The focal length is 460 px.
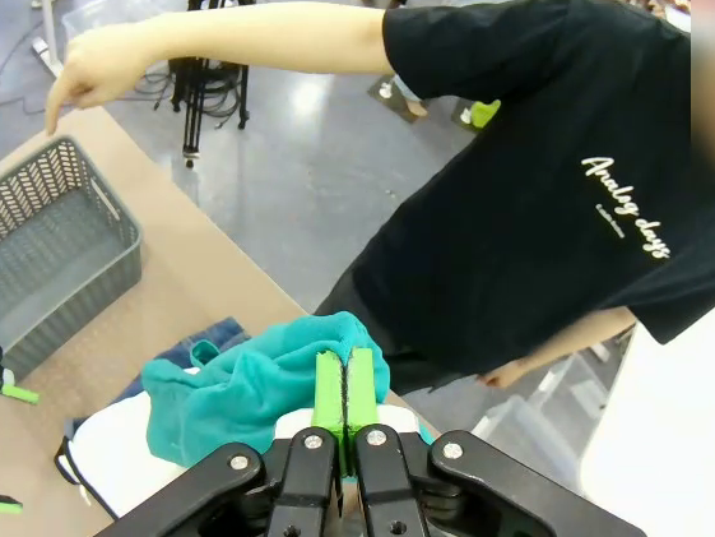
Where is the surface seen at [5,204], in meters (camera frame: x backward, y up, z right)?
(-0.524, 0.090, -0.506)

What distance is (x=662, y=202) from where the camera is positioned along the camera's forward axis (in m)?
0.380

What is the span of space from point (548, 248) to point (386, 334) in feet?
1.290

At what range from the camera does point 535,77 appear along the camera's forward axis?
41.8 cm

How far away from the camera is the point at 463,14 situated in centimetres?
41.3

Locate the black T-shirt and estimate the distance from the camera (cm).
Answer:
(561, 228), 46.3 cm

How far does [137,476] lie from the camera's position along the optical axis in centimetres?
47.5

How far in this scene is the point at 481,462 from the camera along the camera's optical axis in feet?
0.293

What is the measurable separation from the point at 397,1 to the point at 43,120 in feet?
6.870

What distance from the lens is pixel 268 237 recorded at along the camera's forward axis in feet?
5.525

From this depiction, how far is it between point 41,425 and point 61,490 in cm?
9.2

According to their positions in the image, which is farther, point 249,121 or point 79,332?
point 249,121

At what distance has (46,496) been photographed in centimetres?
46.2

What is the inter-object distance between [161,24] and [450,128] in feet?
6.686

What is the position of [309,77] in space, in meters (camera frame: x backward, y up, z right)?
(-2.086, 0.914, -0.236)

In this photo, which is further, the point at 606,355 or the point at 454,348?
the point at 606,355

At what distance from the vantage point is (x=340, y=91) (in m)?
2.108

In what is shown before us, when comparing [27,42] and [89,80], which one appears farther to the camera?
[27,42]
